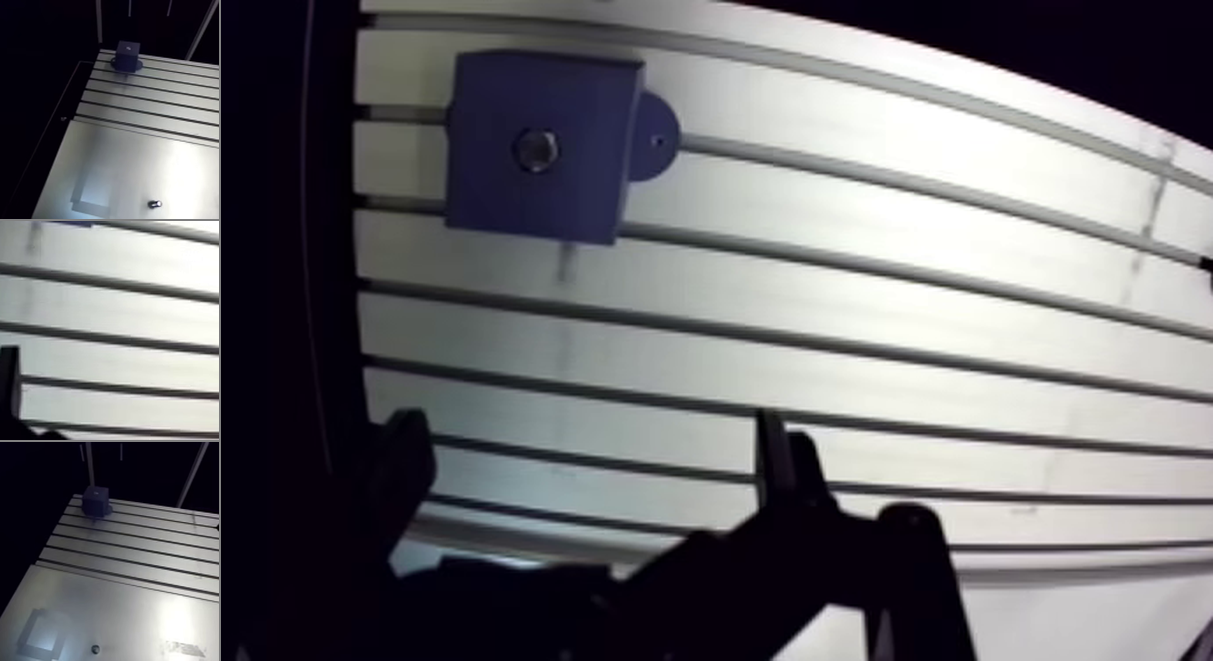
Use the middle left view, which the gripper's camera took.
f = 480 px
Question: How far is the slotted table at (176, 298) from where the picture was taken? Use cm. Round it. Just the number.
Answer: 39

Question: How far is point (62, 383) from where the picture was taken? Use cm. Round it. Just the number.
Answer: 42

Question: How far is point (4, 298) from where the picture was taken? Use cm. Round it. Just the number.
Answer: 37

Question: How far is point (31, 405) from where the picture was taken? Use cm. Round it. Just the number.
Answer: 42

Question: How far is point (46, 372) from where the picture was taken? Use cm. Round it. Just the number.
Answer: 41

